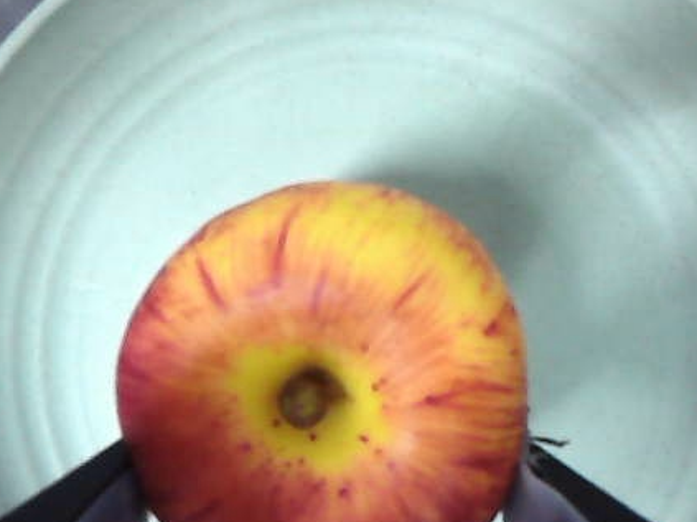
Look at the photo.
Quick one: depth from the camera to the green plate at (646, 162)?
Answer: Somewhere near 15.8 centimeters.
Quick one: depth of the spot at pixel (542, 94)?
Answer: Somewhere near 16.2 centimeters.
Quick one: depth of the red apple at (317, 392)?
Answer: Somewhere near 10.5 centimeters.
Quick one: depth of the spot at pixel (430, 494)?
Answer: Somewhere near 10.2 centimeters.
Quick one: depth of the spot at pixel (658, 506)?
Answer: Somewhere near 15.9 centimeters.
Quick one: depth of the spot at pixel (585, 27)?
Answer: Somewhere near 15.5 centimeters.
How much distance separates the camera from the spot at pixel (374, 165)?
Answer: It's 17.2 centimeters away.
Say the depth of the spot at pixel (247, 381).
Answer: I'd say 10.3 centimeters.
